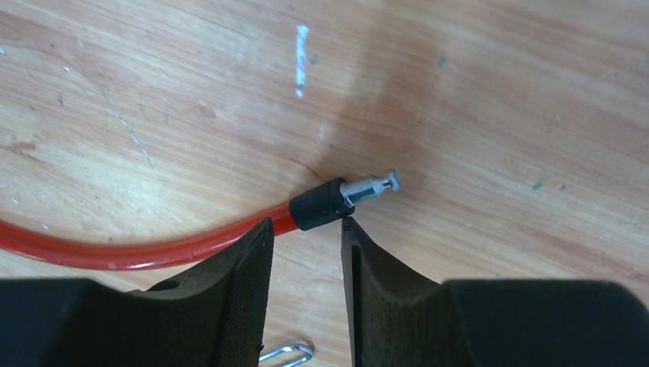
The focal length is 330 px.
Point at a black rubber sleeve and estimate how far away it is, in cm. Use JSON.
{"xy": [318, 206], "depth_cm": 14.5}
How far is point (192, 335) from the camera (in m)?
0.056
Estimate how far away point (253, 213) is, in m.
0.168
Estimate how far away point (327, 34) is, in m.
0.117
